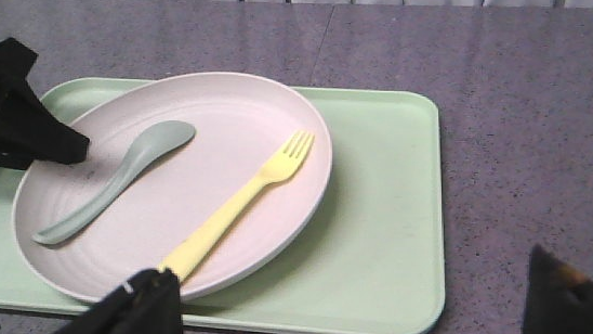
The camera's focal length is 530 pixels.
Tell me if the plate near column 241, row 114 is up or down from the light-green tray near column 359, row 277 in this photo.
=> up
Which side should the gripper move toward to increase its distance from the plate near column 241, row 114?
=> right
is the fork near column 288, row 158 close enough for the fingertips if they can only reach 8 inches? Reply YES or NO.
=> NO
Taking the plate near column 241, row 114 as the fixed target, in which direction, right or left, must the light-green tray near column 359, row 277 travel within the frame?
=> left
